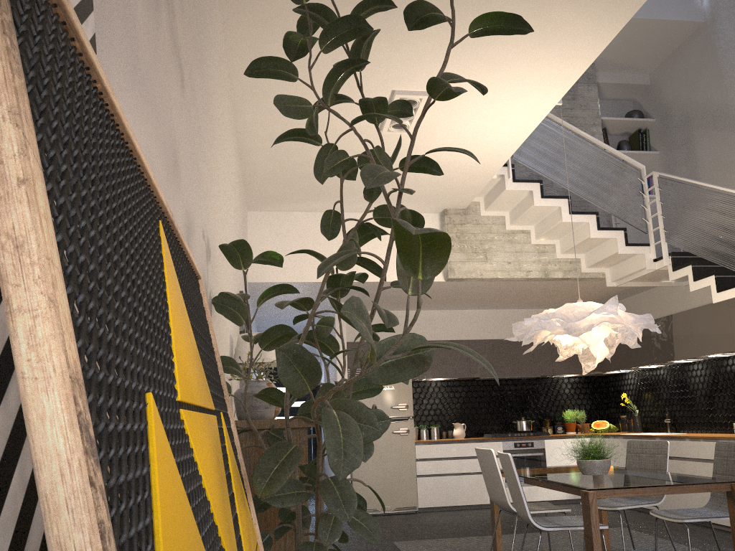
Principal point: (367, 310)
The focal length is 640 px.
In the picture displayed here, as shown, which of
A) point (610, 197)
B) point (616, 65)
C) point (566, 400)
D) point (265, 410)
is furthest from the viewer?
point (566, 400)

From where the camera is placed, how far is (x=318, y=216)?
7.29 m

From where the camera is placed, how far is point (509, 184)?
657cm

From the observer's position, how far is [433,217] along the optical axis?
295 inches

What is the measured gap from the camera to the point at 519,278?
7305mm

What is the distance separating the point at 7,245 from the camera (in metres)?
0.38

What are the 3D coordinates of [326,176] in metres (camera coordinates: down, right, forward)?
(-0.46, -0.14, 2.17)

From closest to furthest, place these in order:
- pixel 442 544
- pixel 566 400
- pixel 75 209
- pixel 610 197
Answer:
1. pixel 75 209
2. pixel 442 544
3. pixel 610 197
4. pixel 566 400

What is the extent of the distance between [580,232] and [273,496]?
19.3 ft

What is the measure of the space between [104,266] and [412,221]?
157 centimetres

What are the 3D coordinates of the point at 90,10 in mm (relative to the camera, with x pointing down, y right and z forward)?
(-416, -384, 881)

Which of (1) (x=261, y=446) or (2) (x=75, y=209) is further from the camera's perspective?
(1) (x=261, y=446)

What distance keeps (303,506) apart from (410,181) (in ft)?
15.3

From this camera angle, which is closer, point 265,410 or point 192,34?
point 192,34

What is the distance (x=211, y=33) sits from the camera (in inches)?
121

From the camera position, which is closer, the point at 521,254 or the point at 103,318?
the point at 103,318

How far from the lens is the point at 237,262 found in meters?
2.87

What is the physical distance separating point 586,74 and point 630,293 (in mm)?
2896

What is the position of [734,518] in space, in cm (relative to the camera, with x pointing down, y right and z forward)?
(126, 222, 384)

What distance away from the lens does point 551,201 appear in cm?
660

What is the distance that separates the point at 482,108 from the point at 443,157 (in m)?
0.94

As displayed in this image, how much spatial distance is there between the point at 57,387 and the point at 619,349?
28.7ft

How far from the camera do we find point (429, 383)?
9023 millimetres
